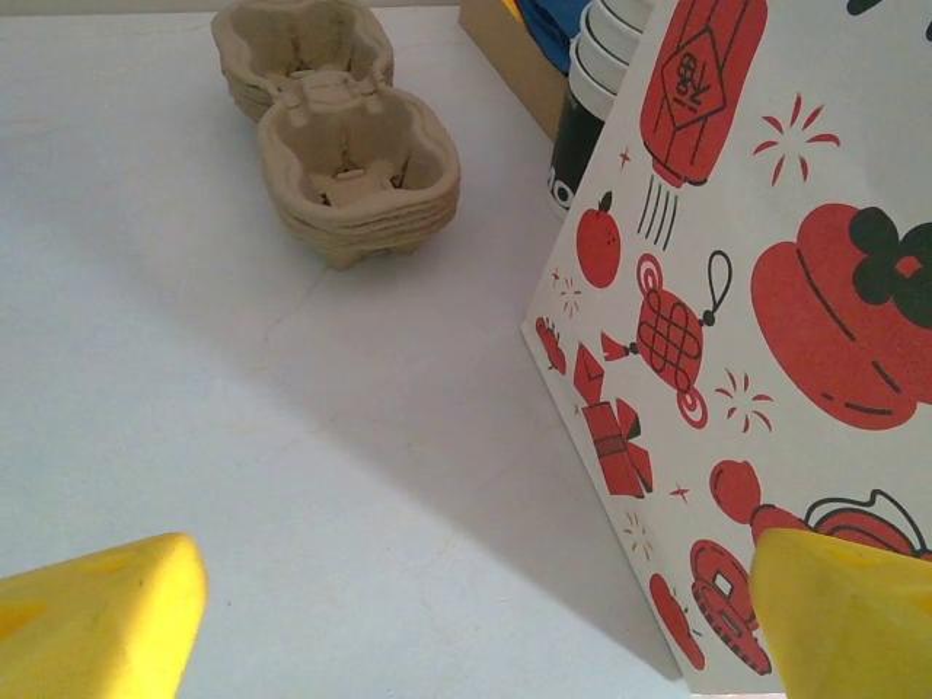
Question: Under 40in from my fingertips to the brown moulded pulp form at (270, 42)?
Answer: Yep.

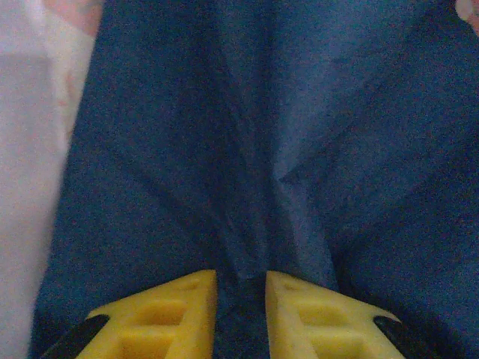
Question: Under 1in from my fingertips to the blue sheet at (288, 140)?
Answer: Nope.

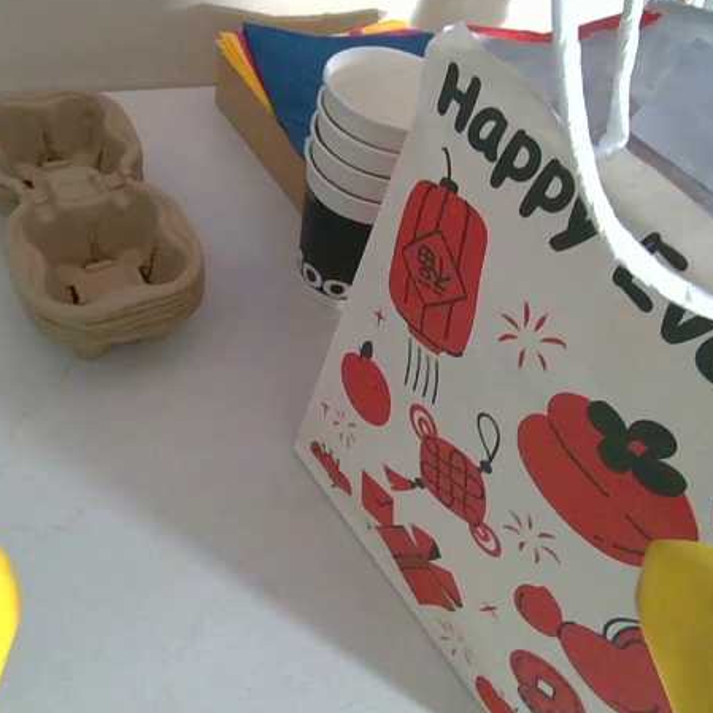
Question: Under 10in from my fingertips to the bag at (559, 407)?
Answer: Yep.

